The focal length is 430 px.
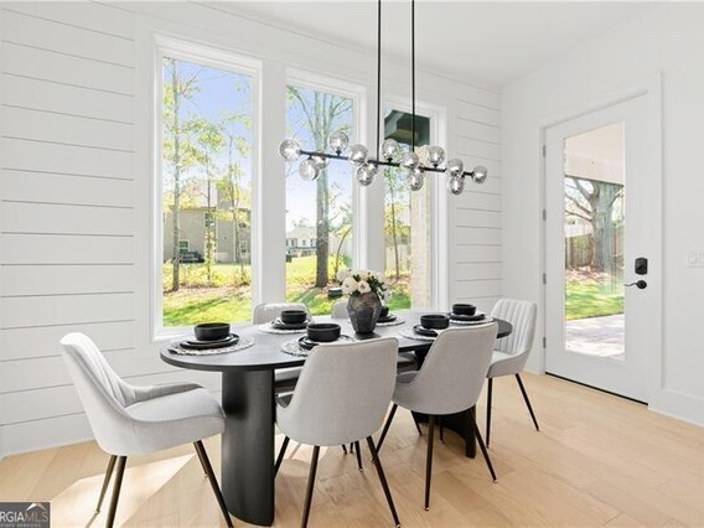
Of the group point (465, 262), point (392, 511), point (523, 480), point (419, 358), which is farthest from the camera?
point (465, 262)

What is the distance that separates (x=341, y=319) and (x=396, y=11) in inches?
90.2

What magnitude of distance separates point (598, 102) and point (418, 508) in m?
3.38

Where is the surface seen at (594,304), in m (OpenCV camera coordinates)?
(2.07, 0.34, 3.56)

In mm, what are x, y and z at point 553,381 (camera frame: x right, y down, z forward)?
(1824, 1059, 3793)

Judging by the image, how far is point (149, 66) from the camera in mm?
2914

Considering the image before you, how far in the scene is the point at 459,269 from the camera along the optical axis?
419 centimetres

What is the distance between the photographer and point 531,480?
213cm

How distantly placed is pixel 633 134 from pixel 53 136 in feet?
13.3

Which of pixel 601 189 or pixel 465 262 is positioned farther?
pixel 465 262

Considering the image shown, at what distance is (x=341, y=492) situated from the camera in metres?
2.07

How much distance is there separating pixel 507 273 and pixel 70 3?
4.10 metres

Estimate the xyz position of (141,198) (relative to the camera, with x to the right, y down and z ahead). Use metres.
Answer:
(-1.39, -0.43, 2.89)

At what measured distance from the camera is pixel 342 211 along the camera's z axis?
3.75m

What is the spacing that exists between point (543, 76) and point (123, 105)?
11.7 feet

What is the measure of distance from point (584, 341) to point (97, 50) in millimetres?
4254

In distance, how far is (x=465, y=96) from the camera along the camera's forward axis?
4245 millimetres

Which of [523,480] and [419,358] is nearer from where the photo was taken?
[523,480]

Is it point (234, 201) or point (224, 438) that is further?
point (234, 201)

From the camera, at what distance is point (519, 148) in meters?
4.23

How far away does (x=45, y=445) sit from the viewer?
264 centimetres

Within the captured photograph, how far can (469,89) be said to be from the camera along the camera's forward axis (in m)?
4.26

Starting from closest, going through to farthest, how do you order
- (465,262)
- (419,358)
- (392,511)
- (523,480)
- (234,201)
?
(392,511)
(523,480)
(419,358)
(234,201)
(465,262)
